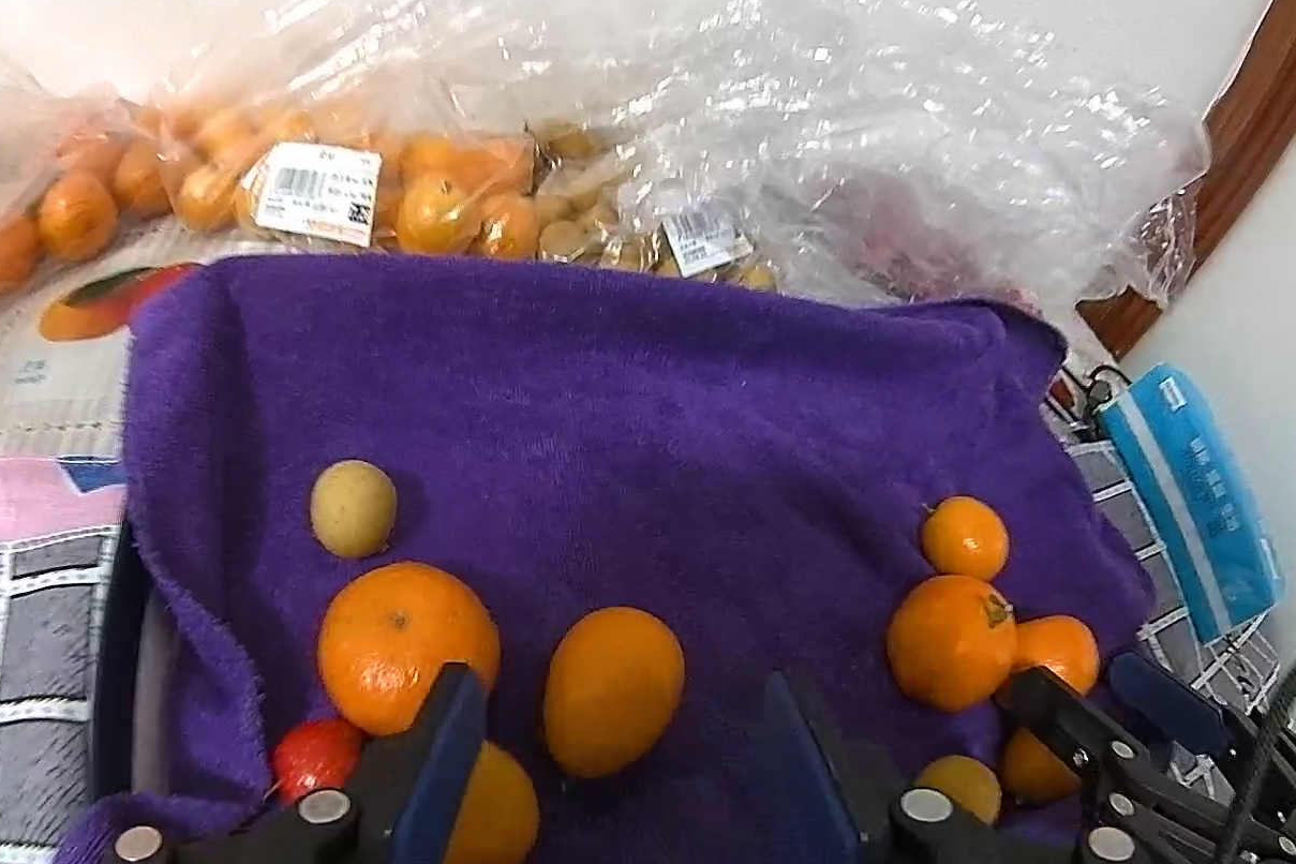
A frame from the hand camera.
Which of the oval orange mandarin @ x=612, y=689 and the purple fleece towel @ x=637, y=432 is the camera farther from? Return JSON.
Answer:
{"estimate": "purple fleece towel"}
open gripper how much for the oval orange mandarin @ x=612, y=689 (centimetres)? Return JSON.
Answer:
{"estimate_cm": 3}
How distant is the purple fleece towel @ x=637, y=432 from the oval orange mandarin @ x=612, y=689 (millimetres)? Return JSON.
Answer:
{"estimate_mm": 101}
